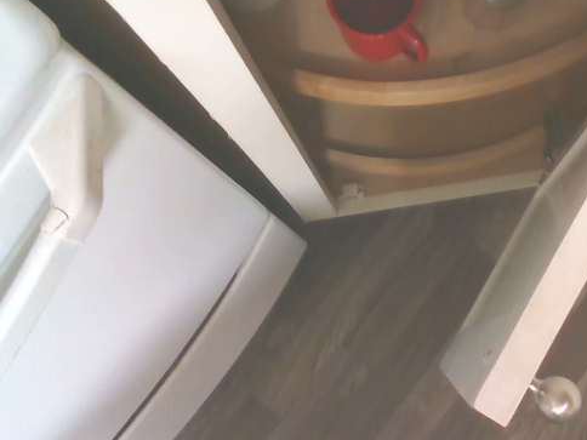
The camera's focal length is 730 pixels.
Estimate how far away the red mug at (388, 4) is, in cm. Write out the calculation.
Physical size ≈ 8.6 cm
Edges: (331, 12), (420, 1)
Size in pixels = √((420 - 331)² + (12 - 1)²) = 90 px
Distance = focal length × physical size / size in pixels = 730 × 8.6 / 90 = 69.8 cm
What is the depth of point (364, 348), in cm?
117.4
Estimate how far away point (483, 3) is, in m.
0.748
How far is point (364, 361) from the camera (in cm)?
117.1
